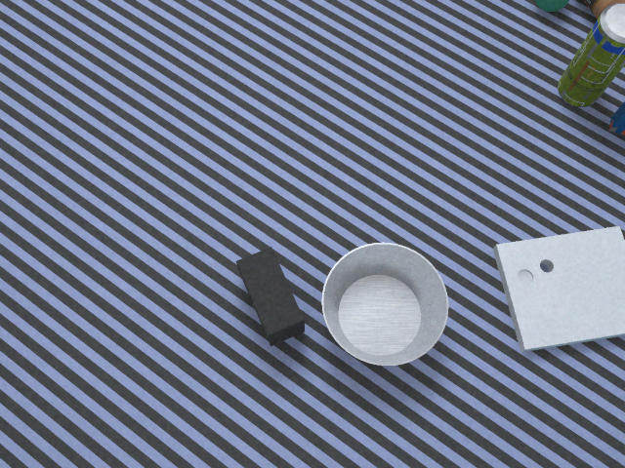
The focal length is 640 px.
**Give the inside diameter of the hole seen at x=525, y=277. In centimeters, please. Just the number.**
1.8

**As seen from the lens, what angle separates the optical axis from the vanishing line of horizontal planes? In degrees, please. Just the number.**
70

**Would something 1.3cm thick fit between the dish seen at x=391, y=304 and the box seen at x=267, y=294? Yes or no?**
yes

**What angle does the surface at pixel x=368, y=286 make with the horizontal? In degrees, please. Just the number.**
0

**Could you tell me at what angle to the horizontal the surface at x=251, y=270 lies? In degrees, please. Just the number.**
0

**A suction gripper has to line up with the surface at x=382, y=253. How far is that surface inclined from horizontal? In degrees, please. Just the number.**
72

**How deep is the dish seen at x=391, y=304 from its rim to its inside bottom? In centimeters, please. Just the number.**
5.5

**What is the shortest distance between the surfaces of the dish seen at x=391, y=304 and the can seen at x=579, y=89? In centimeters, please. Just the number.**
29.9

